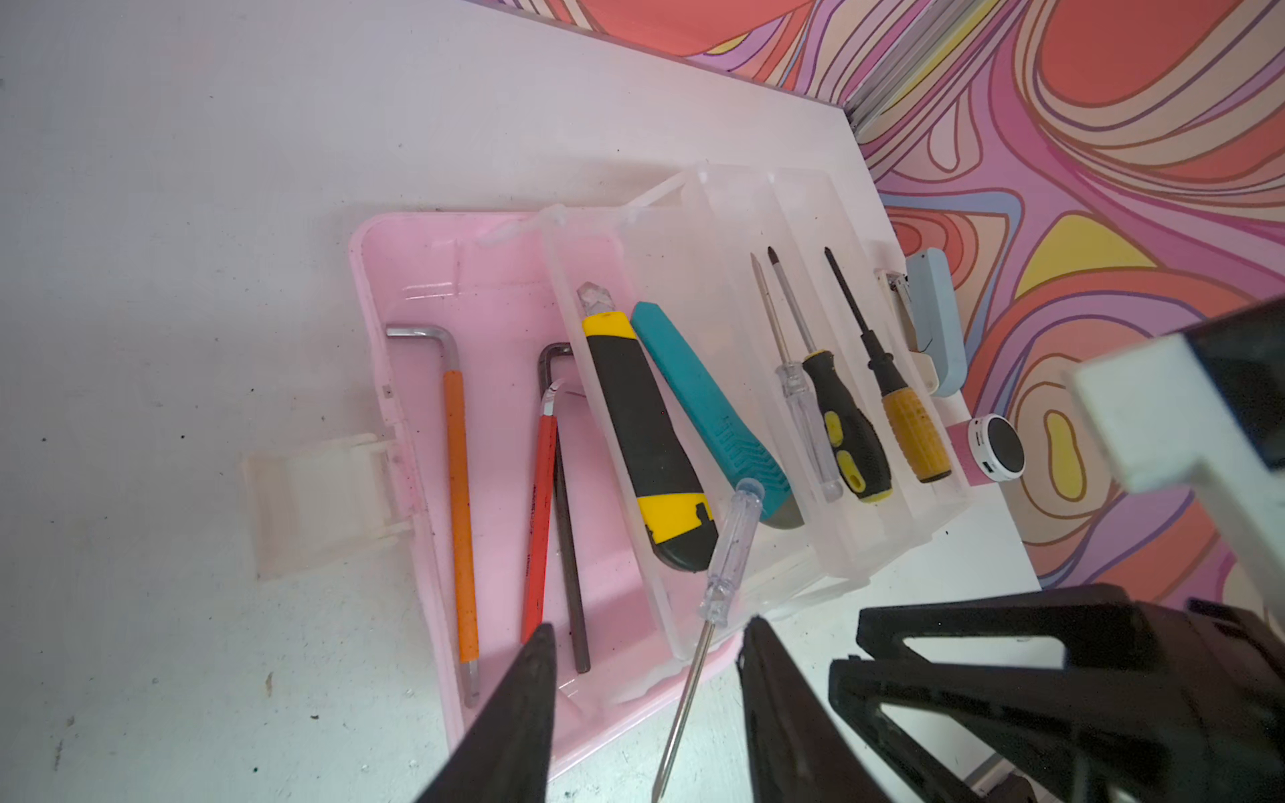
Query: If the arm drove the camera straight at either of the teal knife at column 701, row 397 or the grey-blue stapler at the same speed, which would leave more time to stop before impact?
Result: the grey-blue stapler
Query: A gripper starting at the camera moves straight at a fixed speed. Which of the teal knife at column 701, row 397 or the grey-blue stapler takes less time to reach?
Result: the teal knife
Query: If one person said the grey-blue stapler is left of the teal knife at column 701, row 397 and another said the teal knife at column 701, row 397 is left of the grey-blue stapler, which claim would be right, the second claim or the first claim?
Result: the second claim
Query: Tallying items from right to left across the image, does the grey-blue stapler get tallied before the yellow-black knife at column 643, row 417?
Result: yes
